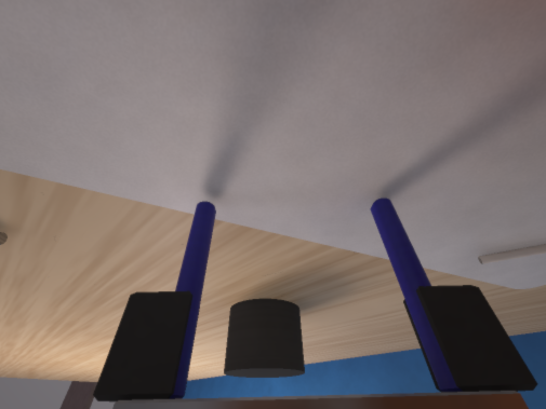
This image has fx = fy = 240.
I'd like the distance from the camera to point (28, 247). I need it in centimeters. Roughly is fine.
Depth: 13 centimeters.
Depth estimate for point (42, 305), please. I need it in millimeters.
It's about 201 millimeters away.
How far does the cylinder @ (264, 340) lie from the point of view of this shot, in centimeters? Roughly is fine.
It's 17 centimeters away.
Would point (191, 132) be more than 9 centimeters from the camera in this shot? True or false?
false
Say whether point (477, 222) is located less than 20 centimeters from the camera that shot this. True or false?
true
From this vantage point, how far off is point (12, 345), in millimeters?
Roughly 323 millimeters from the viewpoint.
